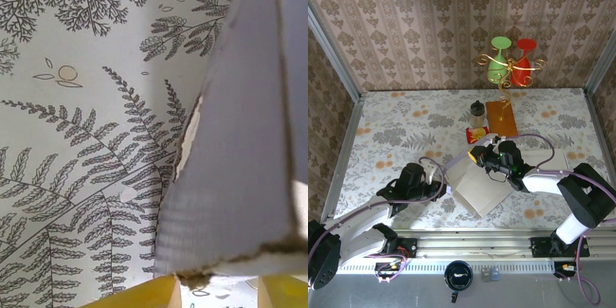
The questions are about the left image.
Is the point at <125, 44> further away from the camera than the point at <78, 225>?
yes

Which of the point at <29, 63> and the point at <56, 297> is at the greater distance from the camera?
the point at <29, 63>

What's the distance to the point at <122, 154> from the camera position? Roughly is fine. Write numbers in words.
one hundred sixty-one millimetres

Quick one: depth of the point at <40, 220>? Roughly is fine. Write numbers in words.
one hundred forty-seven millimetres

